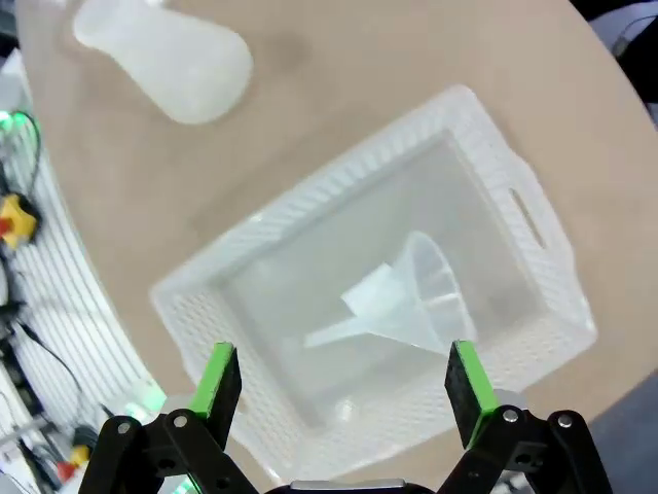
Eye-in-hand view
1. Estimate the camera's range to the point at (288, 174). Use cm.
Approximately 33.0 cm
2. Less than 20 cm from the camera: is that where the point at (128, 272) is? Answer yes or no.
No
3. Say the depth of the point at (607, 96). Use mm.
Approximately 270 mm
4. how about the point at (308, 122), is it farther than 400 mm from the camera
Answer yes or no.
No
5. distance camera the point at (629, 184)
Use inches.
Approximately 10.9 in
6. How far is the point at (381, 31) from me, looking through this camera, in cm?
Approximately 30.2 cm
